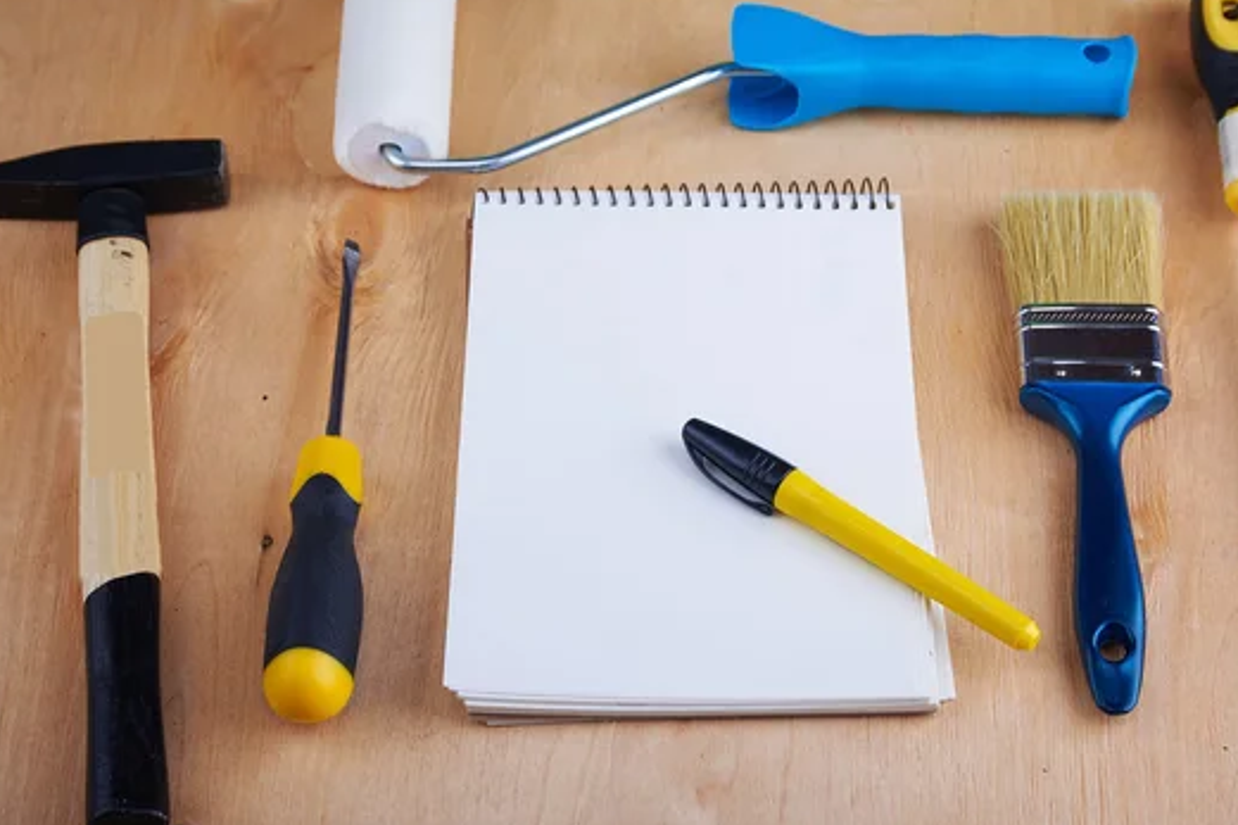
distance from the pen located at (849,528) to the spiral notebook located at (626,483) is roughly 7.5 cm
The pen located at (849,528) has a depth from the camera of 71.9 cm.
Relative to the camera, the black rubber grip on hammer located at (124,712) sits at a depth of 69.5 cm.
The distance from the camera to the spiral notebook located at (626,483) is 74.3 cm.
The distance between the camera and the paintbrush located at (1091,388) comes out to 75.3 cm.
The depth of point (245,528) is 75.1 cm.
